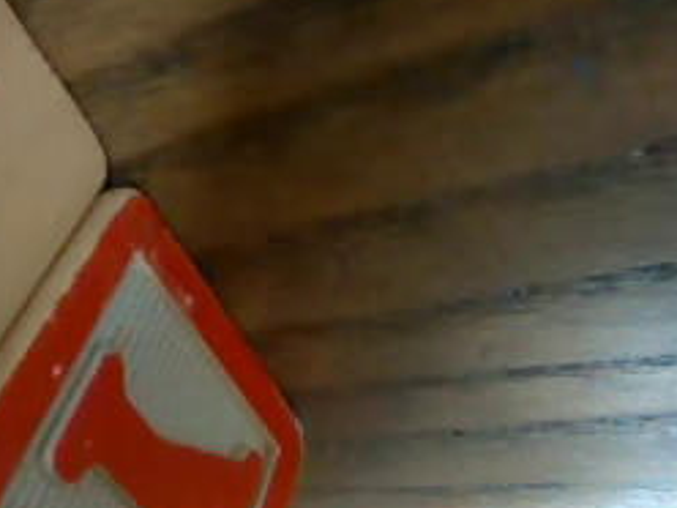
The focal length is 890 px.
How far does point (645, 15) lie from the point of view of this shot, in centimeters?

approx. 4.9 cm

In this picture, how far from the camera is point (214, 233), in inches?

approx. 2.6 in

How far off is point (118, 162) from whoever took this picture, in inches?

approx. 2.5 in

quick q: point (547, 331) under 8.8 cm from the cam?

yep

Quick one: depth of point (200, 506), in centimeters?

approx. 6.4 cm

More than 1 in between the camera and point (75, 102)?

yep

